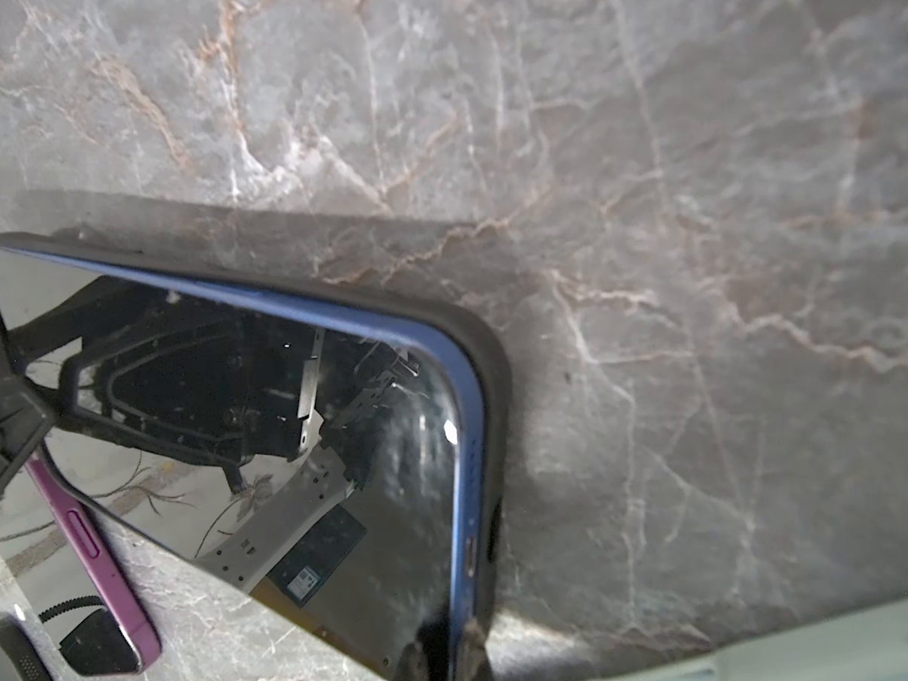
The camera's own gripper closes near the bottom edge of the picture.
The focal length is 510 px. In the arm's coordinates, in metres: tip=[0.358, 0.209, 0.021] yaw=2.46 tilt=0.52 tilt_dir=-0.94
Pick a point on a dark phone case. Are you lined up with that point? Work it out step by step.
Dark phone case: pixel (463, 327)
Going straight down, the gripper lands at: (444, 656)
Offset right in the picture ≈ 0.000 m
Offset up in the picture ≈ 0.059 m
Picture right, in the arm's axes = (cos(yaw), sin(yaw)) = (cos(2.46), sin(2.46)) = (-0.777, 0.630)
Picture up, in the arm's axes = (-sin(yaw), cos(yaw)) = (-0.630, -0.777)
Move = offset right * picture right + offset up * picture up = 0.000 * (-0.777, 0.630) + 0.059 * (-0.630, -0.777) = (-0.037, -0.046) m
Target = tip + move = (0.358, 0.209) + (-0.037, -0.046) = (0.321, 0.163) m
Length of the move = sqrt((-0.037)^2 + (-0.046)^2) = 0.059 m
Lined up (within 0.02 m)? 0.059 >= 0.02, so no
